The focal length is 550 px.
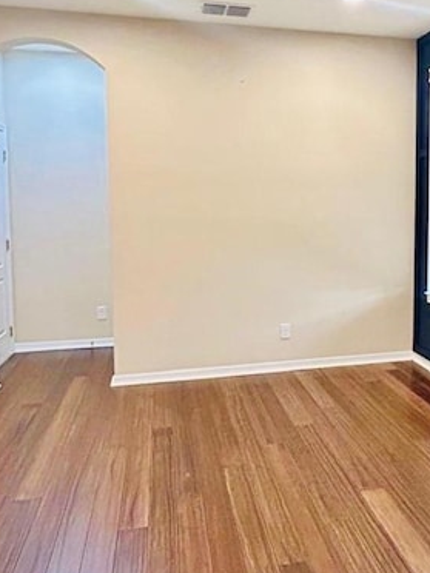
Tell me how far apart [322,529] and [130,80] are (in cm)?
321

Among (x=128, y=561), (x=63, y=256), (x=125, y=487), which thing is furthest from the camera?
(x=63, y=256)

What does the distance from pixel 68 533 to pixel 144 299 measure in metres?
1.98

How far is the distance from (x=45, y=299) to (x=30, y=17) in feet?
8.38

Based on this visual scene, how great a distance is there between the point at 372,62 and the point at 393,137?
638 mm

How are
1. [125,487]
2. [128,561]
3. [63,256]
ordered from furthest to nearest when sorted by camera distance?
[63,256] > [125,487] > [128,561]

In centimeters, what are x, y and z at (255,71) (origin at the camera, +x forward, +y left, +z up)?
(414, -32, 167)

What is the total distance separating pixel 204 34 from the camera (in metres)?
4.06

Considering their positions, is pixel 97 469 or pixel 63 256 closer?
pixel 97 469

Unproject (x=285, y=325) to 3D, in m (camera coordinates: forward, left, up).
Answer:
(4.49, -0.60, -0.30)

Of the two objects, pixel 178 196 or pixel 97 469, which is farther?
pixel 178 196

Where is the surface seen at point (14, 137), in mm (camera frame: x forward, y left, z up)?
(5257, 1772, 1381)

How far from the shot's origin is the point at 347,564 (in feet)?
7.04

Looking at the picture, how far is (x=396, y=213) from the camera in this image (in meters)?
4.44

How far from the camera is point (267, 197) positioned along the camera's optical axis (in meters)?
4.31

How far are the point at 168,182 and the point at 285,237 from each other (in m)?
1.01

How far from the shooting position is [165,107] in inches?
161

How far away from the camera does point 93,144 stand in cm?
534

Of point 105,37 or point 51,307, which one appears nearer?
point 105,37

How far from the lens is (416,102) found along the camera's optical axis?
4.27 metres

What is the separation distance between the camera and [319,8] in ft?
11.7

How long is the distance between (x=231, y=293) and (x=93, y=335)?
182 cm

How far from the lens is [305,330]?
14.8ft
